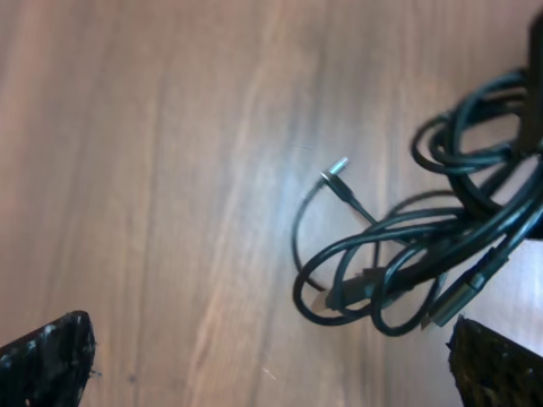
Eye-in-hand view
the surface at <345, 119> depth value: 40.9 centimeters
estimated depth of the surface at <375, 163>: 39.6 centimeters
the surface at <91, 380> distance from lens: 44.0 centimeters
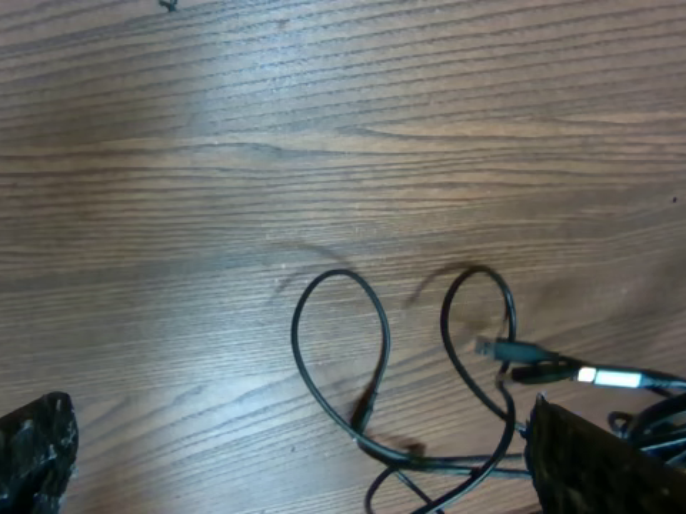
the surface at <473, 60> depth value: 29.5 centimeters
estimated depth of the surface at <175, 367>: 30.0 centimeters
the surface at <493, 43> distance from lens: 29.5 centimeters
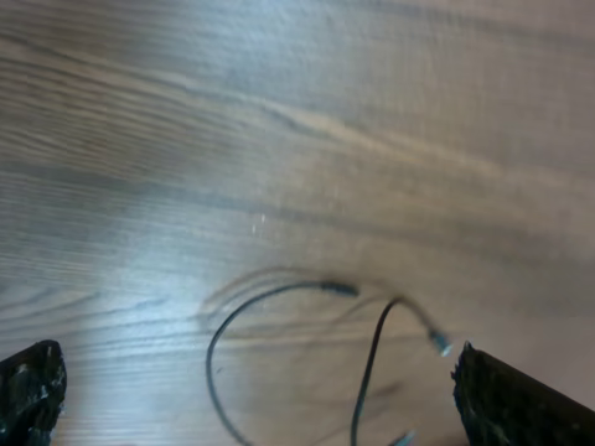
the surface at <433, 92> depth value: 30.4 centimeters
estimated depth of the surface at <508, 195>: 36.6 centimeters
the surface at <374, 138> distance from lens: 30.5 centimeters
